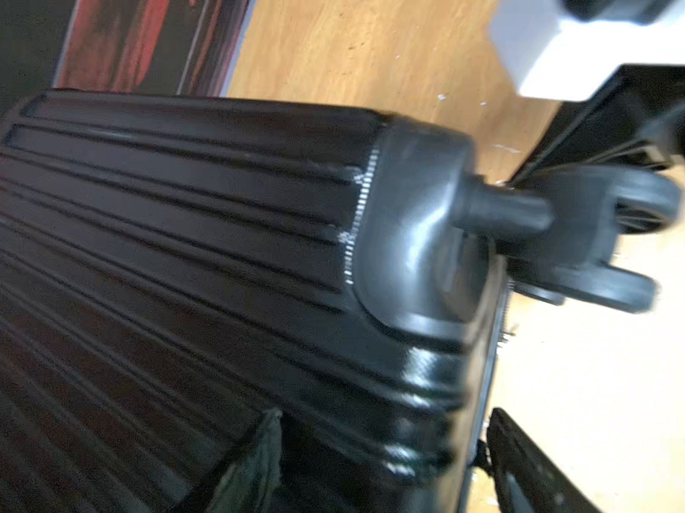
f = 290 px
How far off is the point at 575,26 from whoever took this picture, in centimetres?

6.4

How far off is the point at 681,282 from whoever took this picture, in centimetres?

21.0

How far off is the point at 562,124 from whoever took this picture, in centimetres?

13.2

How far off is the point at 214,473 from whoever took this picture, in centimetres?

7.4

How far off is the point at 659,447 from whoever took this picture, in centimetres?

20.9

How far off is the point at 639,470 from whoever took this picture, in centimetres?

21.4

